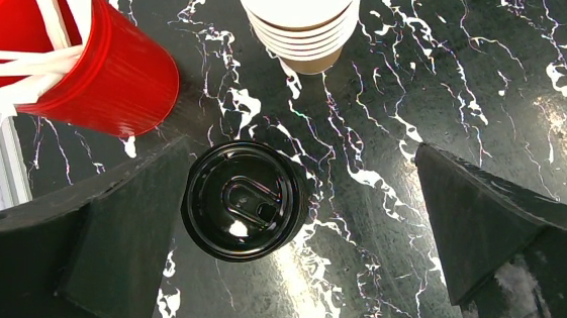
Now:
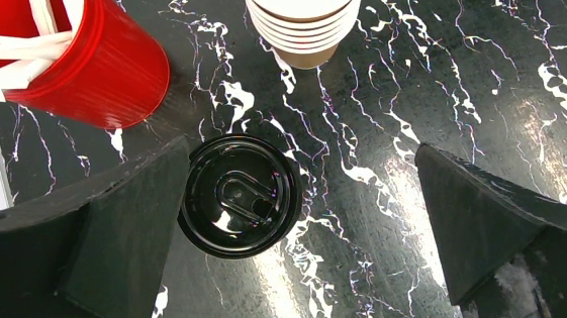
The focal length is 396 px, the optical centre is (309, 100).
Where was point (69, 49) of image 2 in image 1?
[78, 63]
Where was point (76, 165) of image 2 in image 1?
[92, 171]
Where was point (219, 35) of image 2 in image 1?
[226, 43]
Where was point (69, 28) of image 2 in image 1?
[80, 42]
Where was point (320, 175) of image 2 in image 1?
[327, 179]
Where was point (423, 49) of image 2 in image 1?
[428, 52]
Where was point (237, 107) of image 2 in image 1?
[244, 113]
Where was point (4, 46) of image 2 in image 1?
[20, 62]
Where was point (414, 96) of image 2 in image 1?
[420, 99]
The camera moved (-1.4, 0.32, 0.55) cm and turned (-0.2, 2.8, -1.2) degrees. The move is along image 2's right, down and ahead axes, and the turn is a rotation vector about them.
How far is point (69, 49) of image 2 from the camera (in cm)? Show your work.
Match in image 1: (78, 63)
Lens distortion: small
With the camera's turn undone = (78, 63) rotated by (0.2, -2.8, 1.2) degrees = (52, 55)
Disparity in x = 52 - 69 = -17 px
Pixels from centre = 52 - 309 = -257 px
Depth = (focal length * move right - pixels from centre * move ahead) / disparity = (396 * (-1.4) - (-257) * 0.55) / (-17) = (-554.4 - (-141.35)) / (-17) = -413.05 / (-17) = 24.3 cm
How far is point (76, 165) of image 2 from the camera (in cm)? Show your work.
Match in image 1: (92, 171)
Lens distortion: small
With the camera's turn undone = (92, 171) rotated by (0.2, -2.8, 1.2) degrees = (65, 167)
Disparity in x = 65 - 76 = -11 px
Pixels from centre = 65 - 309 = -244 px
Depth = (focal length * move right - pixels from centre * move ahead) / disparity = (396 * (-1.4) - (-244) * 0.55) / (-11) = (-554.4 - (-134.2)) / (-11) = -420.2 / (-11) = 38.2 cm
